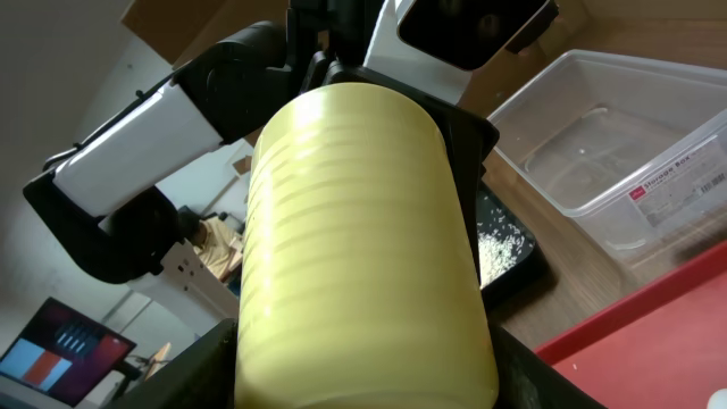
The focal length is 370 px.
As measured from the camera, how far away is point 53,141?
237.0 centimetres

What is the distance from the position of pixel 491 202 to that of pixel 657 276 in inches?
11.29

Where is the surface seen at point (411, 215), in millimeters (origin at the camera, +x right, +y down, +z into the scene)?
(12, 3, 87)

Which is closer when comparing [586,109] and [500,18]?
[500,18]

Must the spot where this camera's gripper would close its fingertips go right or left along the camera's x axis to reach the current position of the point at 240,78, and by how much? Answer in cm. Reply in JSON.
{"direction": "left", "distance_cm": 7.5}

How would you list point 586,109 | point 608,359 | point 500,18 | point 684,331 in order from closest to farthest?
1. point 500,18
2. point 684,331
3. point 608,359
4. point 586,109

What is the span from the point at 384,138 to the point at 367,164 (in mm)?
11

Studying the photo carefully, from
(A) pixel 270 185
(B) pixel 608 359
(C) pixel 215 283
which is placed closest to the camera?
(A) pixel 270 185

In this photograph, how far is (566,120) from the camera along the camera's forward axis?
60.1 cm

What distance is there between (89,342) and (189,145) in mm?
1523

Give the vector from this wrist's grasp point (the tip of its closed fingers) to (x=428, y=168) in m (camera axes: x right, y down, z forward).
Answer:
(0.019, -0.044, 0.005)

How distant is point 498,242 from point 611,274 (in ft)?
0.559

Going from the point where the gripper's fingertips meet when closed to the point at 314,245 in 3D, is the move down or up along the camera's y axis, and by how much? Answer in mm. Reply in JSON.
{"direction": "up", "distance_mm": 26}

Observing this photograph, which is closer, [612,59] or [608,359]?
[608,359]

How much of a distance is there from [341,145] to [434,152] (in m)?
0.028

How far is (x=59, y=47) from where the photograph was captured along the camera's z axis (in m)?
2.216

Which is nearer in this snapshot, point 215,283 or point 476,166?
point 476,166

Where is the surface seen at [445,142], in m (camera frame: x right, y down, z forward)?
(0.035, -0.025, 0.149)

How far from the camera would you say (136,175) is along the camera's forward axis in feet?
0.999

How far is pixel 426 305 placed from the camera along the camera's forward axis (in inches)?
2.93

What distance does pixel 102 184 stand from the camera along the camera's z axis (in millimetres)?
316

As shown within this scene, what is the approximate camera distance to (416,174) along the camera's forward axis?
3.74 inches

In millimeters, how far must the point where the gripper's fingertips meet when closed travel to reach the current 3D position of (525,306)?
406

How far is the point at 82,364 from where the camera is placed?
4.551 ft

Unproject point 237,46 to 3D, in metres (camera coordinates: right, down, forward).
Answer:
(-0.074, -0.095, 0.221)

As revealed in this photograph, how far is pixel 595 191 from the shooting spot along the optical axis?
47.4 centimetres

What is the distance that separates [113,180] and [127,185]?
0.041 feet
